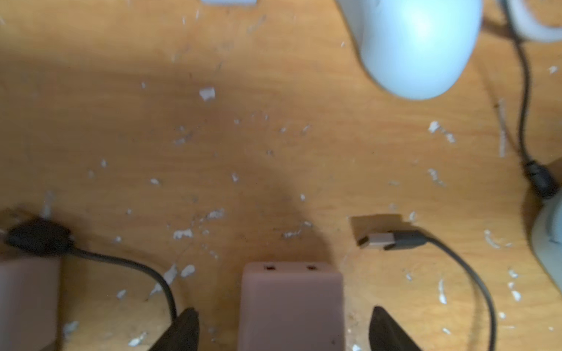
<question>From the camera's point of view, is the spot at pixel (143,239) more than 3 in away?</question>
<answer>Yes.</answer>
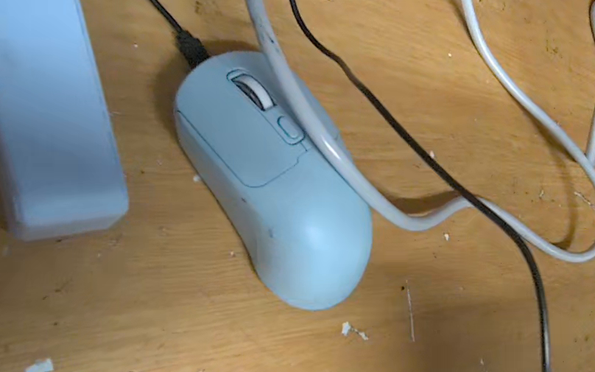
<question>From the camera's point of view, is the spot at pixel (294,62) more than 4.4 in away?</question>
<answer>Yes.</answer>
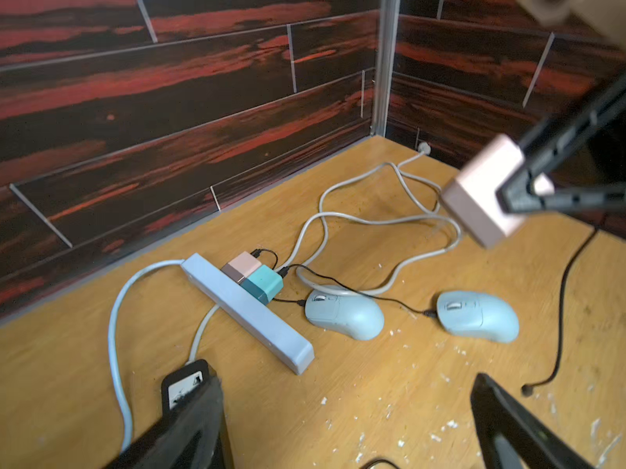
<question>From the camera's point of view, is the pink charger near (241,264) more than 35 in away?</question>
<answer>No.</answer>
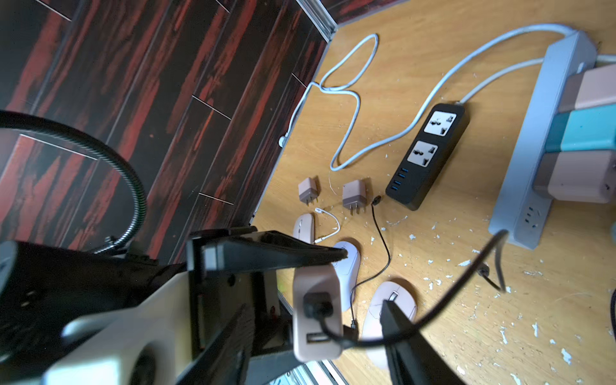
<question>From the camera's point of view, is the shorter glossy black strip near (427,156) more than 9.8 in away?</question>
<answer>Yes.</answer>
